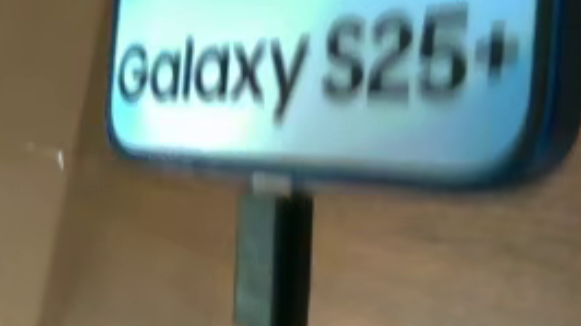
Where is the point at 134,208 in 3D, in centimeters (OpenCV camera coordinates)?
(-16.1, 4.7, 73.1)

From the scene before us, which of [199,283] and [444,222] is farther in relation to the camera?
[199,283]

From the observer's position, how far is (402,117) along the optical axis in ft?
0.235

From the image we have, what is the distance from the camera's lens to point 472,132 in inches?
2.65

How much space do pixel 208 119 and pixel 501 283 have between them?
0.287 meters

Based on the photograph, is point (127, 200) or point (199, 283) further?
point (127, 200)

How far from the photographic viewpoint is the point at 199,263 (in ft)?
1.953

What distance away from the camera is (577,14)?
6.6 centimetres

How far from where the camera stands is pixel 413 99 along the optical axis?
71 millimetres

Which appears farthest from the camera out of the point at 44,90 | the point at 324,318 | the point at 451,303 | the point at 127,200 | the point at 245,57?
the point at 44,90

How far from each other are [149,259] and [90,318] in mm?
147

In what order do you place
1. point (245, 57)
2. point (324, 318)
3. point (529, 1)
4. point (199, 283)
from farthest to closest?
point (199, 283) > point (324, 318) > point (245, 57) > point (529, 1)

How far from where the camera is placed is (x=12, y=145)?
0.880 m

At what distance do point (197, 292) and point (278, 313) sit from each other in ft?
1.691

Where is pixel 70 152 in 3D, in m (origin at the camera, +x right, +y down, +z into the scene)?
(-0.287, -0.015, 0.921)

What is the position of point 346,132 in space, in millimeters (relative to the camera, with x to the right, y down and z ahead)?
(6, -3, 76)

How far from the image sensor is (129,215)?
739 mm

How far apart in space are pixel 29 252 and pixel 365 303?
613mm

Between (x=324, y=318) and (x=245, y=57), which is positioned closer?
(x=245, y=57)

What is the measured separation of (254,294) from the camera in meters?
0.089

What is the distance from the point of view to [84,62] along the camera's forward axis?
36.17 inches

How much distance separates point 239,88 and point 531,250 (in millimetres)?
280

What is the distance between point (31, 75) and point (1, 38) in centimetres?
5.8
